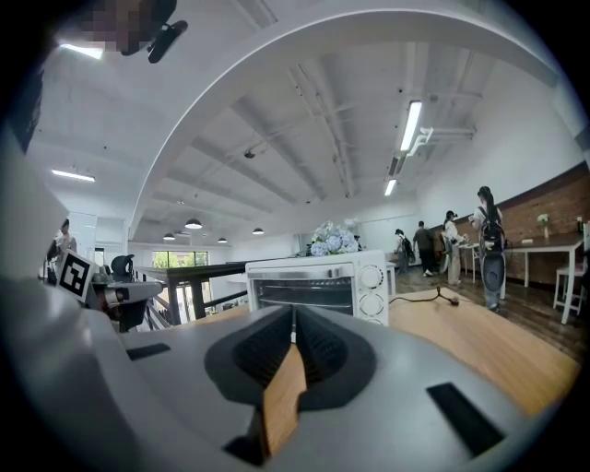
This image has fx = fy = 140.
Question: Tell me the distance from the viewpoint to pixel 309,156. [feet]
Answer: 11.8 ft

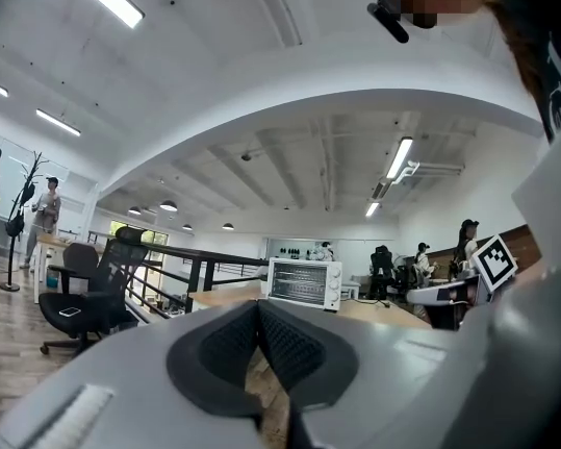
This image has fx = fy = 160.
Question: Tell me the distance from the viewpoint to pixel 302,115. [feet]
Answer: 3.8 ft

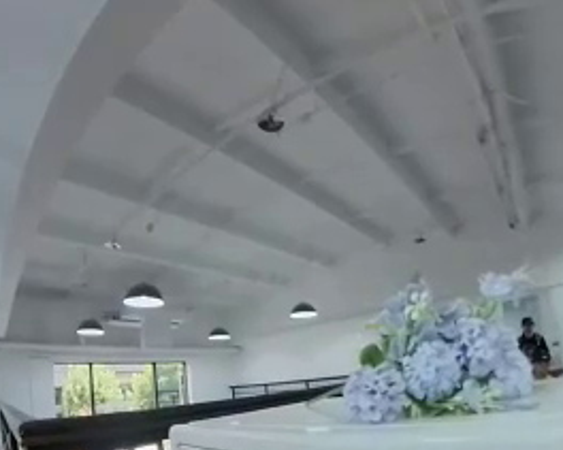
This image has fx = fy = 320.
Question: Tell me the distance from the viewpoint to pixel 150,335. [feet]
Answer: 22.3 ft

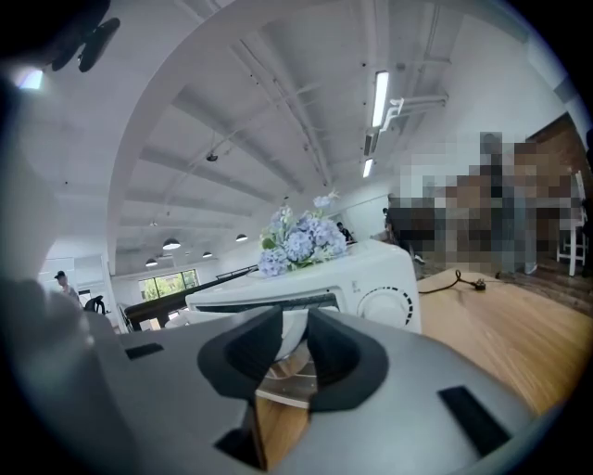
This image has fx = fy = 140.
Question: Tell me the distance from the viewpoint to pixel 245,246. [feet]
Answer: 20.3 ft

